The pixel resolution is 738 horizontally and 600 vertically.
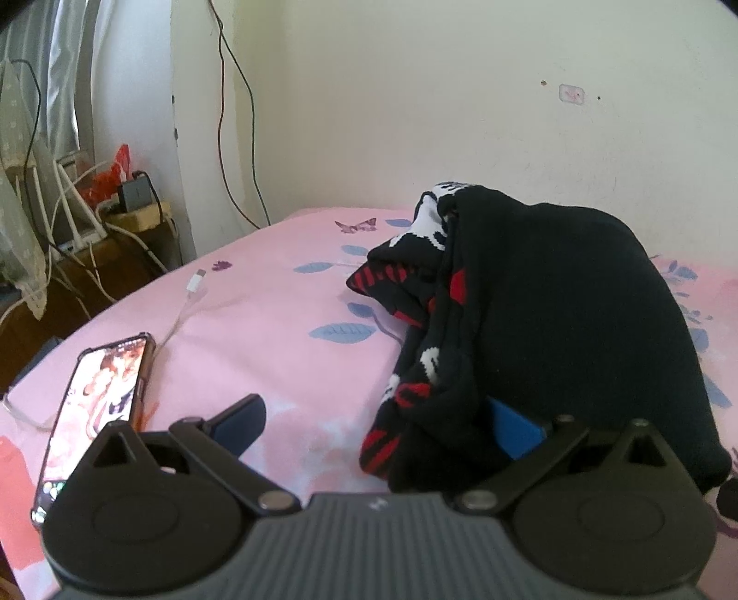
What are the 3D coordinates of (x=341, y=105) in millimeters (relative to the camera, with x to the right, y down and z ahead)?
(-55, -320, 461)

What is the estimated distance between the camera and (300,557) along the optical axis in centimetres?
4.3

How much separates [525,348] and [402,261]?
10.1 centimetres

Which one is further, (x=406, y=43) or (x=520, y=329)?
(x=406, y=43)

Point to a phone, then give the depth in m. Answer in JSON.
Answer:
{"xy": [97, 406], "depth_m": 0.163}

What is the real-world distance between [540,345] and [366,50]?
1.579ft

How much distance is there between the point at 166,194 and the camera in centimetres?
50.7

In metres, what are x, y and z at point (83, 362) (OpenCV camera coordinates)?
(-0.232, 0.038, 0.197)

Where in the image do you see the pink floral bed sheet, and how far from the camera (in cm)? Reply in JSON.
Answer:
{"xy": [276, 323], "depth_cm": 26.0}

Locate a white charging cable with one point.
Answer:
(193,291)

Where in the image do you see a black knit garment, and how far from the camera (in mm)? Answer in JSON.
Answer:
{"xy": [568, 313], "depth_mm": 168}

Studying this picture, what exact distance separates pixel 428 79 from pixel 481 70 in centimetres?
7.6

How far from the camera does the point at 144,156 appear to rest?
492mm

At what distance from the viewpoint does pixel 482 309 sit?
7.57 inches

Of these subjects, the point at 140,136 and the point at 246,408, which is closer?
the point at 246,408

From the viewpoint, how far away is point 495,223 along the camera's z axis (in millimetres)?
210

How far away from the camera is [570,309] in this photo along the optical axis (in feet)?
0.553

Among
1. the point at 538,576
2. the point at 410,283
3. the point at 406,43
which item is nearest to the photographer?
the point at 538,576

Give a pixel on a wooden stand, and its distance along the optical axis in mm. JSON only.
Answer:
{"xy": [115, 217], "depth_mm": 444}

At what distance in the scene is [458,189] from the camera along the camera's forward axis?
218mm

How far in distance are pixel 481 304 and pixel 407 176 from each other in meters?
0.350

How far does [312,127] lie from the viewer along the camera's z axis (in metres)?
0.498
